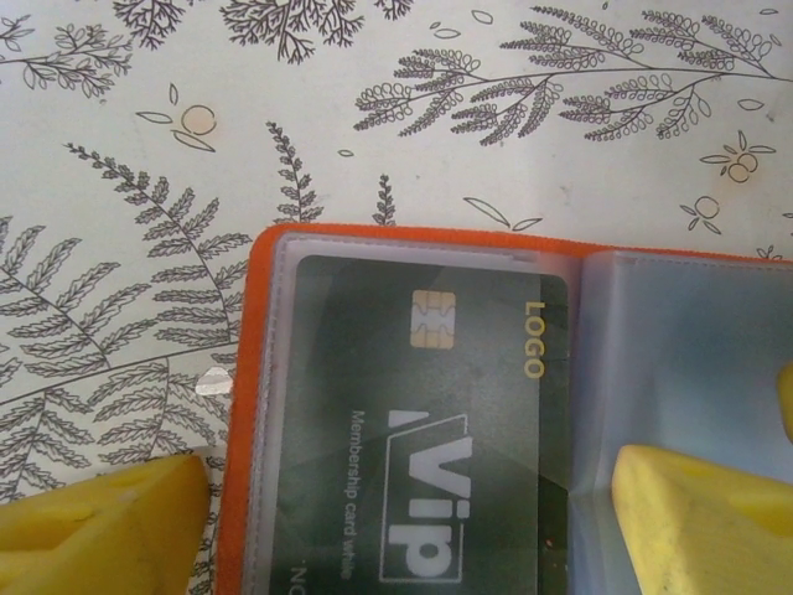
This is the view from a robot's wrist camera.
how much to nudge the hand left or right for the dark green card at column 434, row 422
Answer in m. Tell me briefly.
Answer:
0.004 m to the right.
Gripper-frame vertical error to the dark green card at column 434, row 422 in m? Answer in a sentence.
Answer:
Nudge it 0.012 m up.
